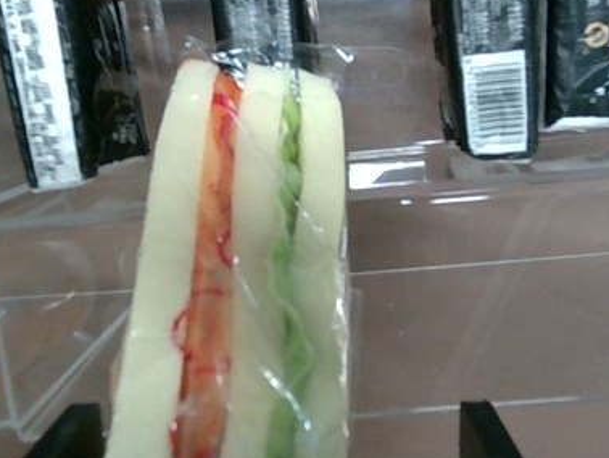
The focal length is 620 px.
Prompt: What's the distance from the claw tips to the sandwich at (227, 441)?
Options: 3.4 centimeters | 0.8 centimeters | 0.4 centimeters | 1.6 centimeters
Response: 3.4 centimeters

